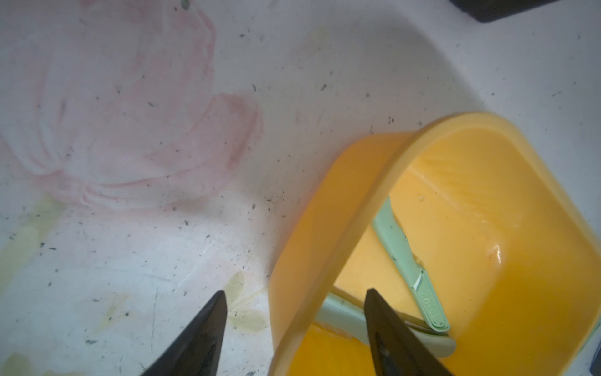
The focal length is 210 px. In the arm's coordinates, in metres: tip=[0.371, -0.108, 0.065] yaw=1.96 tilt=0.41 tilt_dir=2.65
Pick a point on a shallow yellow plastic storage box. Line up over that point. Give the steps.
Shallow yellow plastic storage box: pixel (505, 247)
Where the gripper would land: (273, 248)
Gap right in the picture ≈ 0.222 m
Gap up in the picture ≈ -0.031 m
Picture right, in the arm's axes = (cos(yaw), sin(yaw)) = (cos(1.96), sin(1.96)) = (-0.379, 0.925)
Picture up, in the arm's axes = (-sin(yaw), cos(yaw)) = (-0.925, -0.379)
Move = gap right × picture right + gap up × picture up = 0.222 × (-0.379, 0.925) + (-0.031) × (-0.925, -0.379) = (-0.055, 0.217) m
New position = tip + move = (0.371, -0.108) + (-0.055, 0.217) = (0.316, 0.109) m
Distance to move = √((-0.055)² + 0.217²) = 0.224 m
Already lined up (within 0.02 m)? 0.224 ≥ 0.02, so no
